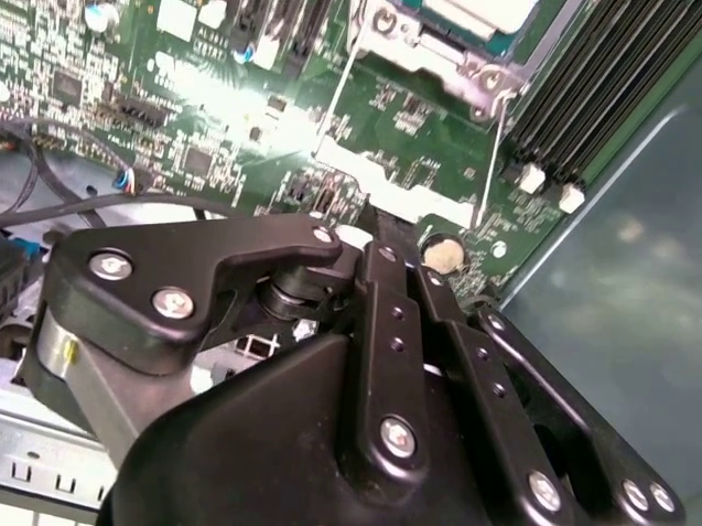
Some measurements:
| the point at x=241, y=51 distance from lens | 0.154 m |
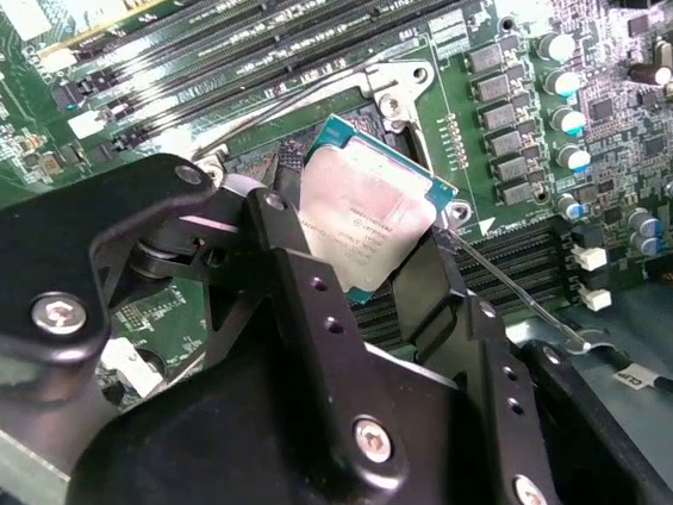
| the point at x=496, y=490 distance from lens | 0.067 m |
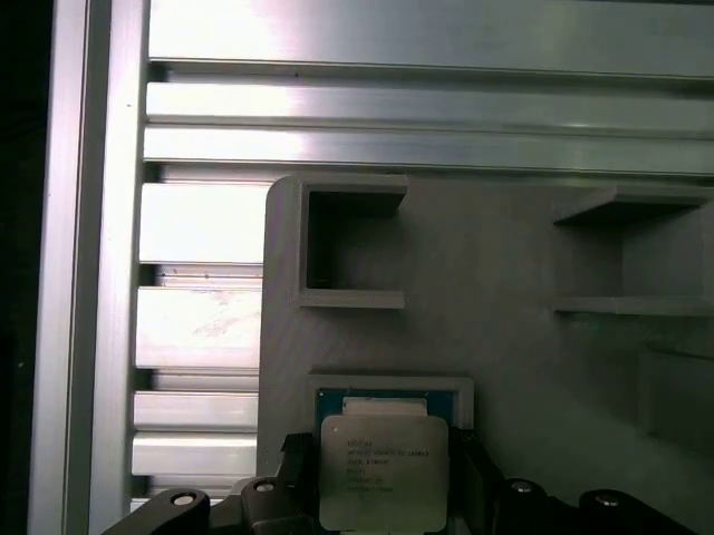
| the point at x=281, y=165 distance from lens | 0.172 m |
